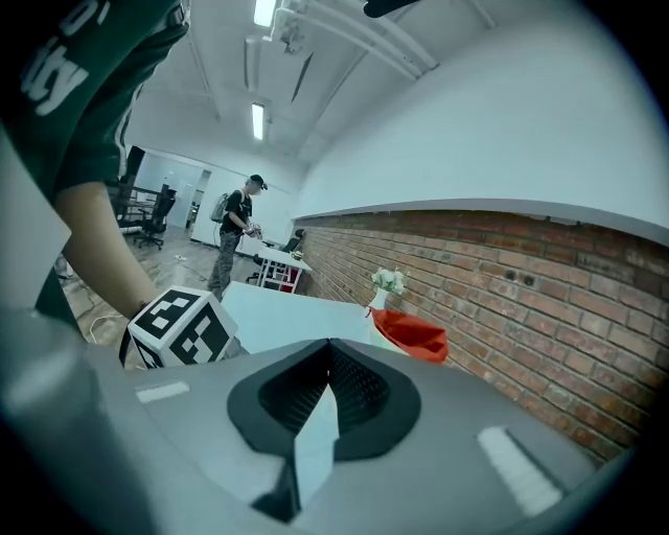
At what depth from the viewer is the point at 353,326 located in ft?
2.356

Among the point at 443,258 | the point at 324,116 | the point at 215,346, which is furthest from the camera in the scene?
the point at 324,116

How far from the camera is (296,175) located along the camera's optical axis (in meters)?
3.871

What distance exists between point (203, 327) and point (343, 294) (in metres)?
1.249

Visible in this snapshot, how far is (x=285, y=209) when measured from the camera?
3940 mm

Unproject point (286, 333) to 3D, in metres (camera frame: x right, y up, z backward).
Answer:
(-0.153, -0.236, -0.499)

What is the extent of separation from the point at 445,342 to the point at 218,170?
5042 mm

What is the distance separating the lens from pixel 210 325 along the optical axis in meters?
0.112

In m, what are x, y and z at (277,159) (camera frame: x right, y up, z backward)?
(-1.450, 2.786, -3.643)

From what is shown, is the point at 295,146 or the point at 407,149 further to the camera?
the point at 295,146

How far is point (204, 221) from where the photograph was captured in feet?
10.963

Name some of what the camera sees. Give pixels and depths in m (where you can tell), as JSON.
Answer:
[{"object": "person", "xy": [235, 235]}, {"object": "container", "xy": [413, 333], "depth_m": 0.373}]

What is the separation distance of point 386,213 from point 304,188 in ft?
9.761

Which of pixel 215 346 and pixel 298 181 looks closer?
pixel 215 346

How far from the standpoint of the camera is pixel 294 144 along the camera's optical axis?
323.5 cm

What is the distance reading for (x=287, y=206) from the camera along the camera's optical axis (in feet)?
12.936

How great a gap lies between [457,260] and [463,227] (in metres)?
0.158

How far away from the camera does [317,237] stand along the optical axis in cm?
228.8
